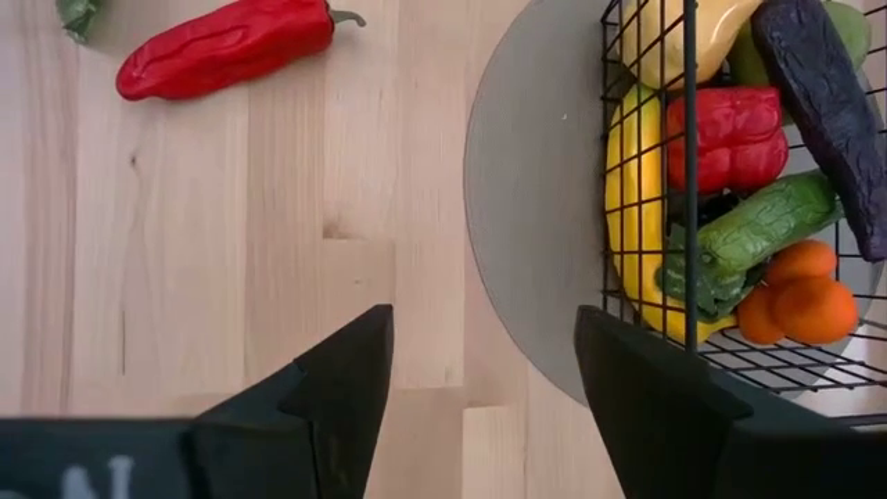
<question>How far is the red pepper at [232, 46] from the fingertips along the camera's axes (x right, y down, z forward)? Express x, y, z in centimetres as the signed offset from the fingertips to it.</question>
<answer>(-12.9, -13.4, 14.5)</answer>
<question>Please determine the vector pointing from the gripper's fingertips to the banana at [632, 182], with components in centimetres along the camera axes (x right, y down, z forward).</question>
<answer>(11.5, -6.3, 18.5)</answer>
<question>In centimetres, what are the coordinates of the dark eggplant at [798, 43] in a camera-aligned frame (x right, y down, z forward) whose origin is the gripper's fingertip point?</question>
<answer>(19.6, -13.8, 14.9)</answer>
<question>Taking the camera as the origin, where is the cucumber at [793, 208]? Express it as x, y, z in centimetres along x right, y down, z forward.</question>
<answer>(19.5, -2.3, 24.7)</answer>
